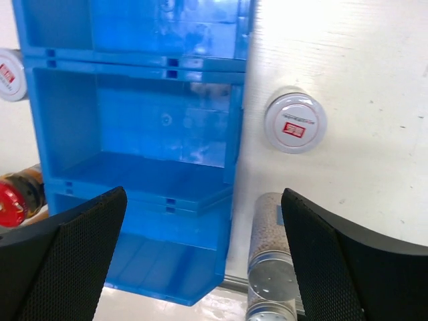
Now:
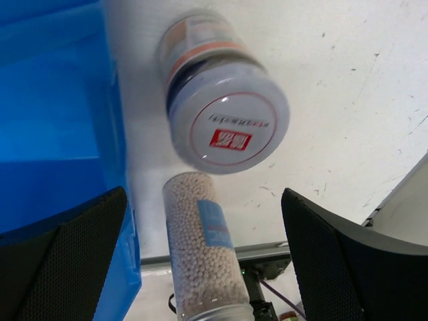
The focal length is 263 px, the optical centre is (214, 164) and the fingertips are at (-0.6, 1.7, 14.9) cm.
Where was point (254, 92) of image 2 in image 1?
[306, 104]
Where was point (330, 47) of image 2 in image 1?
[378, 110]
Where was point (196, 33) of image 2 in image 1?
[284, 90]
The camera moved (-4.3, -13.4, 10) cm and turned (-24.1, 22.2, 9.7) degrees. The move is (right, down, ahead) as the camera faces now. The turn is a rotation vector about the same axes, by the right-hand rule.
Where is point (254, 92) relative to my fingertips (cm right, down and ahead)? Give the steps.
Same point in image 1: (306, 104)
Lens distortion: small
Corrected for the turn = (306, 104) rotated by (24.1, -22.2, -9.7) degrees = (184, -36)
Disparity in y = -36 - 92 = -128 px
Pixels from centre = -36 - 164 = -200 px
Depth = (focal length * move down - pixels from centre * move ahead) / disparity = (263 * (-13.4) - (-200) * 10) / (-128) = (-3524.2 - (-2000)) / (-128) = -1524.2 / (-128) = 11.9 cm
Right of the camera = (x - centre x) * depth / focal length = (254 - 214) * 11.9 / 263 = 1.8 cm
Down from the camera = (y - centre y) * depth / focal length = (92 - 164) * 11.9 / 263 = -3.3 cm
From the fingertips = (right, down, depth) - fingertips = (1.8, -3.3, 11.9) - (-0.6, 1.7, 14.9) = (2.4, -5.0, -3.0) cm
Between the fingers? no
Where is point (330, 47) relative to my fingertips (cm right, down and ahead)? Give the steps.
Same point in image 1: (378, 110)
Lens distortion: small
Corrected for the turn = (378, 110) rotated by (24.1, -22.2, -9.7) degrees = (256, -27)
Disparity in x = 256 - 330 = -74 px
Pixels from centre = 256 - 214 = 42 px
Depth = (focal length * move right - pixels from centre * move ahead) / disparity = (263 * (-4.3) - 42 * 10) / (-74) = (-1130.9 - 420) / (-74) = -1550.9 / (-74) = 21.0 cm
Right of the camera = (x - centre x) * depth / focal length = (330 - 214) * 21.0 / 263 = 9.3 cm
Down from the camera = (y - centre y) * depth / focal length = (47 - 164) * 21.0 / 263 = -9.3 cm
From the fingertips = (right, down, depth) - fingertips = (9.3, -9.3, 21.0) - (-0.6, 1.7, 14.9) = (9.9, -11.0, 6.1) cm
Between the fingers? no
